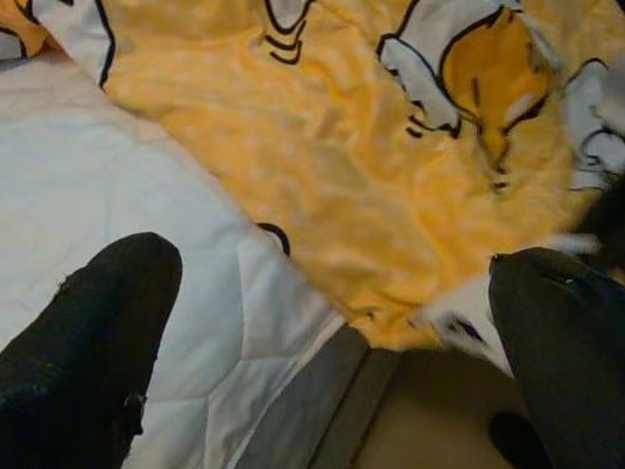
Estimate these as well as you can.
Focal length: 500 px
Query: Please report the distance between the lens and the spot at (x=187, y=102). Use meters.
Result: 0.400 m.
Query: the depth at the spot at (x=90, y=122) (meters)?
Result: 0.439 m.
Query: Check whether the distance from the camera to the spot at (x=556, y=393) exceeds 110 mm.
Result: No.
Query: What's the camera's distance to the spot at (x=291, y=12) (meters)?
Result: 0.426 m.
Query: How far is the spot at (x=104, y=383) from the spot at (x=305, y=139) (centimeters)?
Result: 33.2 cm.
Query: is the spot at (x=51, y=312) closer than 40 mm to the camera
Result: No.
